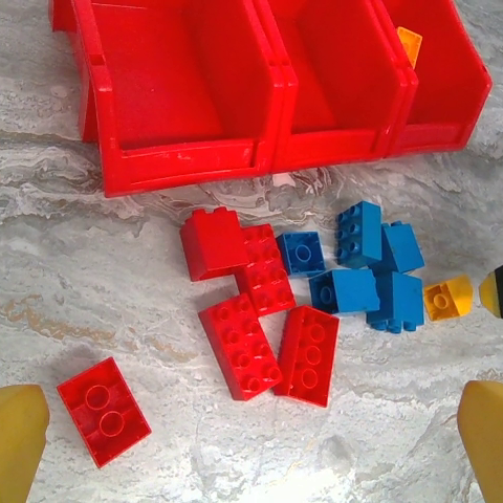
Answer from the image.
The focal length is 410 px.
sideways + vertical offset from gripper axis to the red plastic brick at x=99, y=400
3.2 inches left, then 3.9 inches down
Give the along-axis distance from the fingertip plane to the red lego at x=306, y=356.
roughly 6.2 inches
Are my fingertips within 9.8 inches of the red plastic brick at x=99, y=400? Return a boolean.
true
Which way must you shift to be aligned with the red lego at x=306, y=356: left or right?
right
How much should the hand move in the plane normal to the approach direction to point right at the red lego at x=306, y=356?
1.6 inches right, then 4.6 inches down
